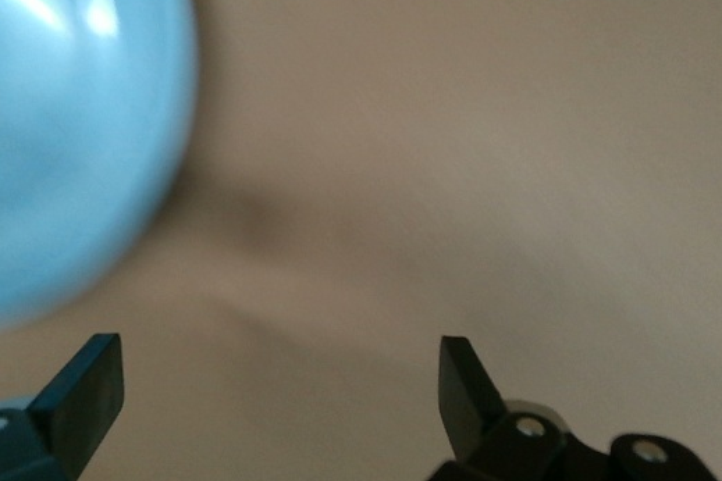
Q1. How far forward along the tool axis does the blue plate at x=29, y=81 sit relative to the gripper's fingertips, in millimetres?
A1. 41 mm

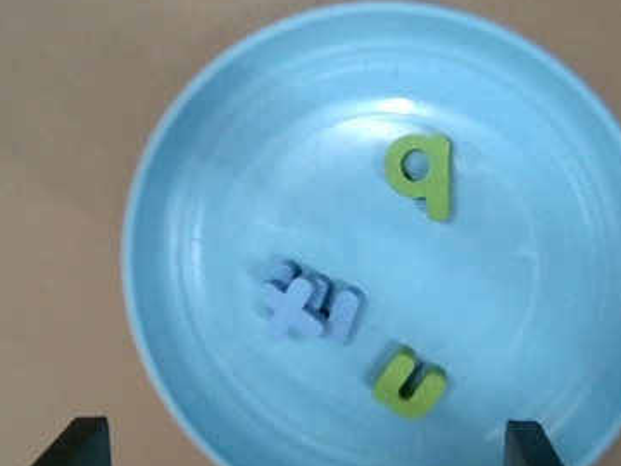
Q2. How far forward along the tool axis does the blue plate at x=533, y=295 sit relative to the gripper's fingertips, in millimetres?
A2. 92 mm

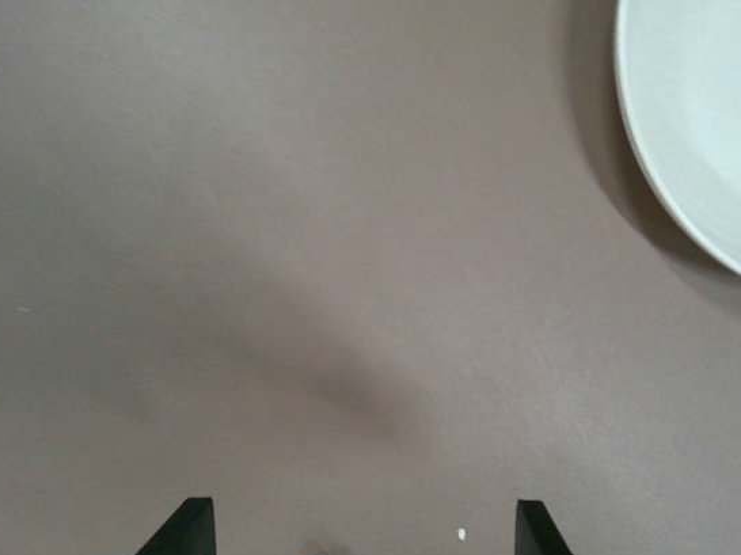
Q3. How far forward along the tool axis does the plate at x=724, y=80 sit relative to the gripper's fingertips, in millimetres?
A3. 67 mm

